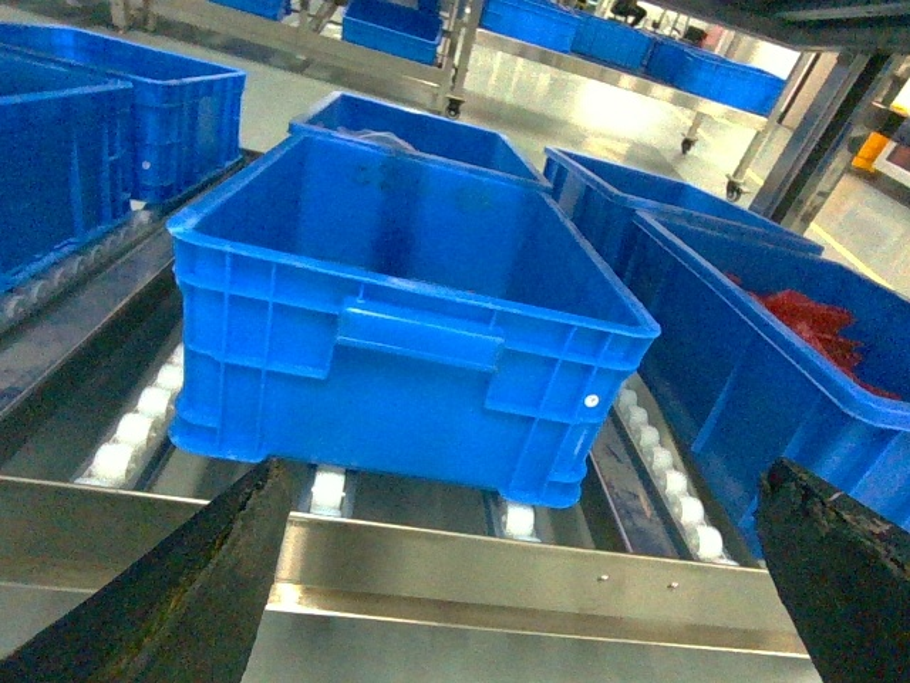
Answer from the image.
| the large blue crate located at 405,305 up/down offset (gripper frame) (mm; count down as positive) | 80 |
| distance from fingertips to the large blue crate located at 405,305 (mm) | 257 |
